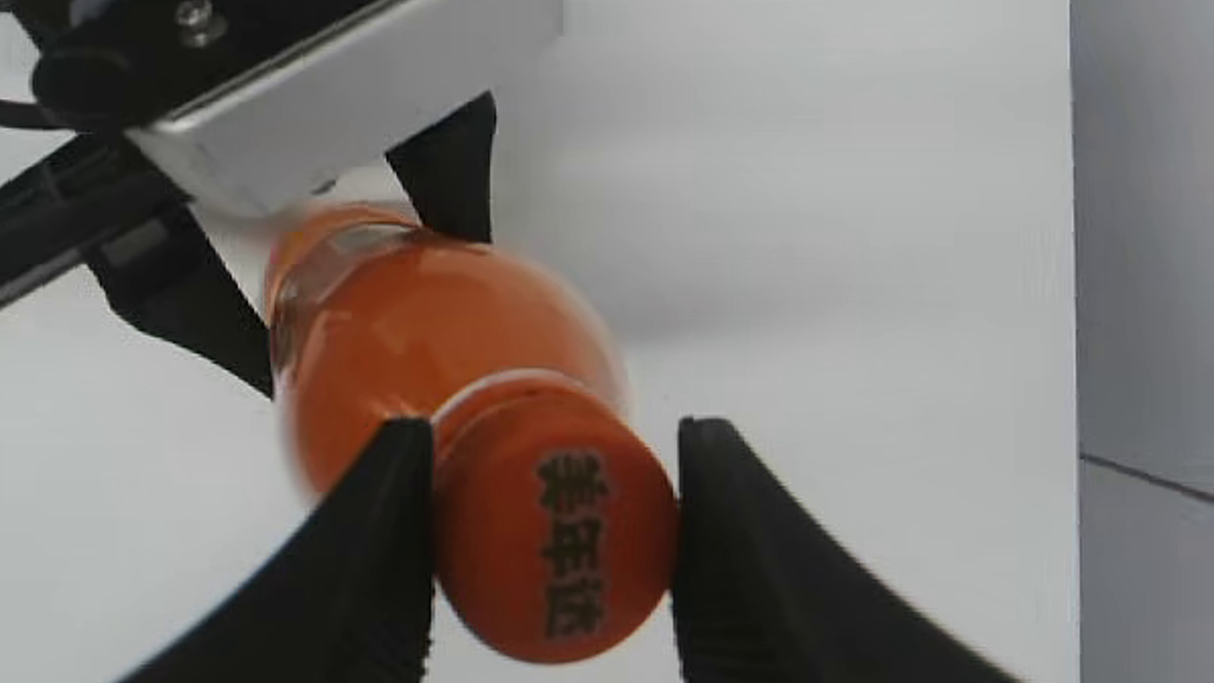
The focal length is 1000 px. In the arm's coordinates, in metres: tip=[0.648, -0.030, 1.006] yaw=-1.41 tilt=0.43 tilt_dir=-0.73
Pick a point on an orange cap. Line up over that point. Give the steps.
Orange cap: at (556, 543)
Going straight down, the gripper lands at: (558, 501)
Offset right in the image ~ -0.004 m
Offset up in the image ~ 0.000 m
Image right, in the arm's axes = (cos(yaw), sin(yaw)) = (cos(-1.41), sin(-1.41)) = (0.160, -0.987)
Image up, in the arm's axes = (-sin(yaw), cos(yaw)) = (0.987, 0.160)
Move = offset right * image right + offset up * image up = -0.004 * (0.160, -0.987) + 0.000 * (0.987, 0.160) = (-0.001, 0.004) m
New position = tip + move = (0.648, -0.030) + (-0.001, 0.004) = (0.647, -0.026) m
Length of the move = sqrt((-0.001)**2 + 0.004**2) = 0.004 m
Already lined up (within 0.02 m)? 0.004 < 0.02, so yes
